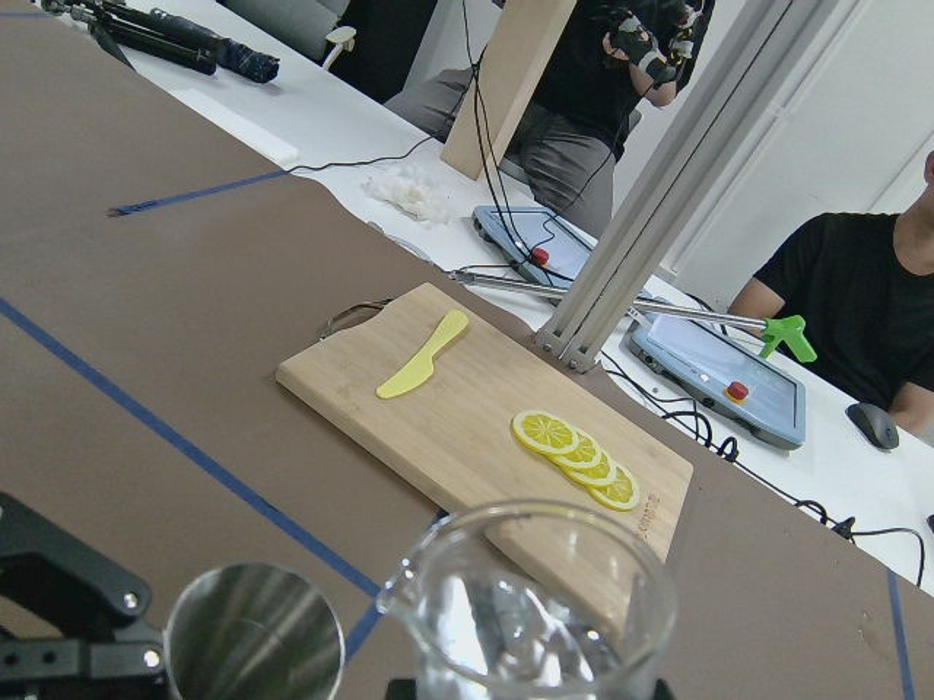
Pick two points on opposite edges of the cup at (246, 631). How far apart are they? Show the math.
Real size ≈ 4.8 cm
Endpoints: (165, 631), (340, 631)
Size in pixels = 340 - 165 = 175 px
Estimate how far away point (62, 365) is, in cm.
45.7
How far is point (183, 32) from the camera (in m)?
1.177
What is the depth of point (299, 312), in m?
0.611
